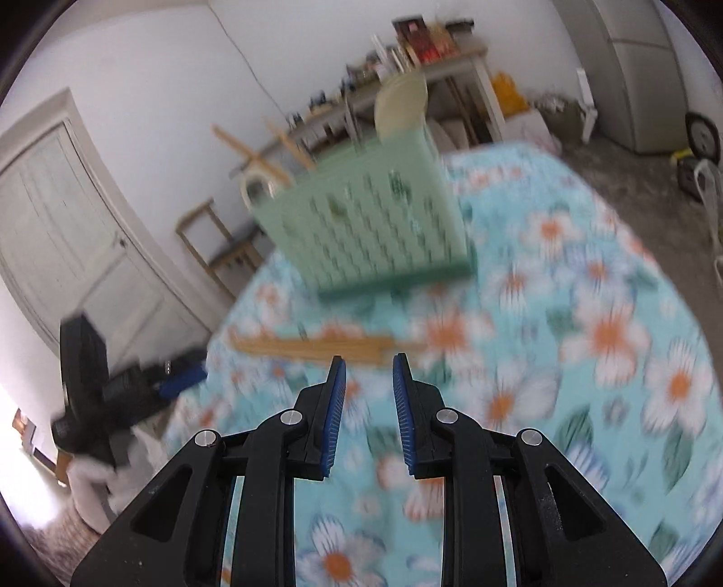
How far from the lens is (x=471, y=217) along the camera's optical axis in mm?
295

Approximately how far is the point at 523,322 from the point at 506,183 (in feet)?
0.70

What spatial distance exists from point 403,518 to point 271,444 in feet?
0.37

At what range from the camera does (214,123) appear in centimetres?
148.5

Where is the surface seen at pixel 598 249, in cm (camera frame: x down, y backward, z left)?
(-4.1, -17.6, -19.6)

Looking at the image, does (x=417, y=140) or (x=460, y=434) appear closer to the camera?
(x=460, y=434)

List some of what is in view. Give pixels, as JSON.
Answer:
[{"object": "door", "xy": [67, 225]}]

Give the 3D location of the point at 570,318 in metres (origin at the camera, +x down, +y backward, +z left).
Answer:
(0.015, -0.159, -0.141)

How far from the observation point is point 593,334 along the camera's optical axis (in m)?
0.14

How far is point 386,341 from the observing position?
0.750ft

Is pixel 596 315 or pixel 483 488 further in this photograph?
pixel 596 315

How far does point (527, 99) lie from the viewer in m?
1.32

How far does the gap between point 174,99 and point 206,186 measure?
0.77 m

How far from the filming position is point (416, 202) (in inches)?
7.95

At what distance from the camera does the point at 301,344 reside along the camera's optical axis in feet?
0.89

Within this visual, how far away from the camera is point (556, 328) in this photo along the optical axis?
0.16m

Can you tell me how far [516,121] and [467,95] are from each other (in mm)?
371

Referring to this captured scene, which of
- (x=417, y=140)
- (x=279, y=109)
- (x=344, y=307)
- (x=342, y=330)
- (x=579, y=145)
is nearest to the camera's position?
(x=417, y=140)
